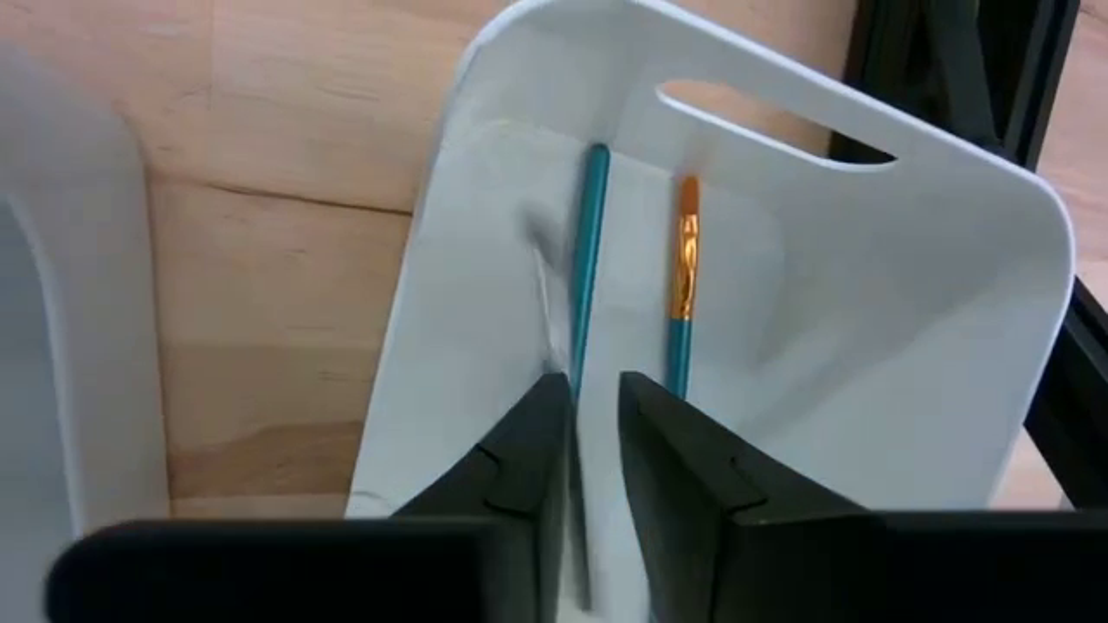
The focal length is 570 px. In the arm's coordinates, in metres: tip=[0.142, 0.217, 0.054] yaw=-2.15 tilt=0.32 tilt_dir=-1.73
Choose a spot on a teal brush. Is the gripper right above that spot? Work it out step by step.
Teal brush: pixel (589, 260)
Where the gripper would land: (531, 331)
Offset right in the picture ~ 0.017 m
Offset up in the picture ~ 0.020 m
Picture right, in the arm's axes = (cos(yaw), sin(yaw)) = (cos(-2.15), sin(-2.15)) = (-0.547, -0.837)
Picture up, in the arm's axes = (-sin(yaw), cos(yaw)) = (0.837, -0.547)
Move = offset right * picture right + offset up * picture up = 0.017 * (-0.547, -0.837) + 0.020 * (0.837, -0.547) = (0.007, -0.025) m
New position = tip + move = (0.142, 0.217) + (0.007, -0.025) = (0.149, 0.192) m
Length of the move = sqrt(0.007**2 + (-0.025)**2) = 0.026 m
Lined up (within 0.02 m)? 0.026 >= 0.02, so no
